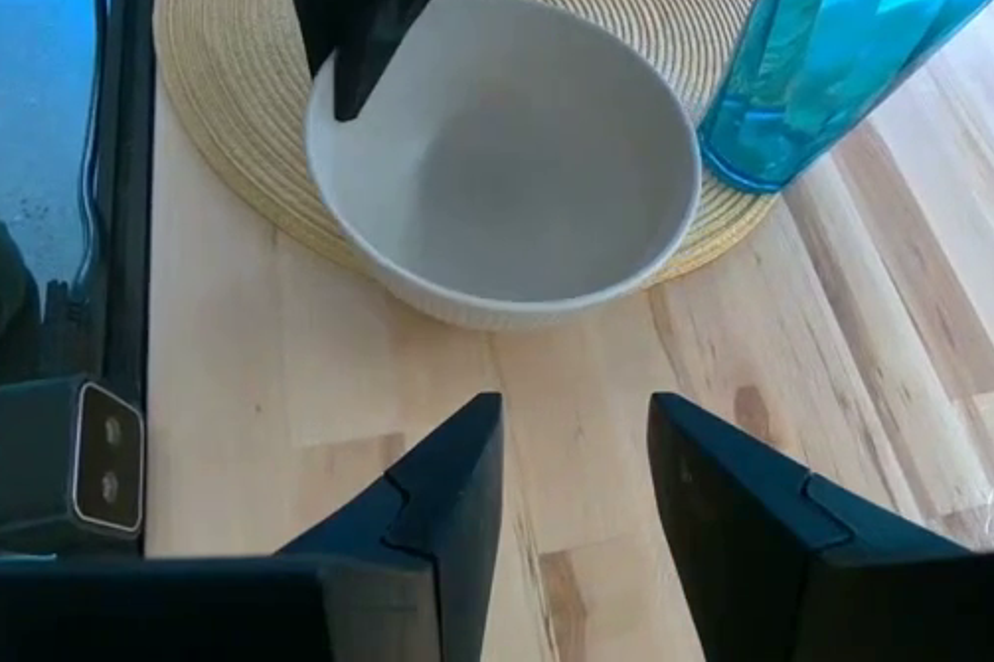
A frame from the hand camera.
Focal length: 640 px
[request] Starting from the middle of the photo, should the arm slide left or right to touch the round woven straw placemat at (672, 2)?
[reply] right
[request] Pulling the round woven straw placemat at (672, 2) to centre it in the picture: is the trailing edge its left or right side?
[reply] right
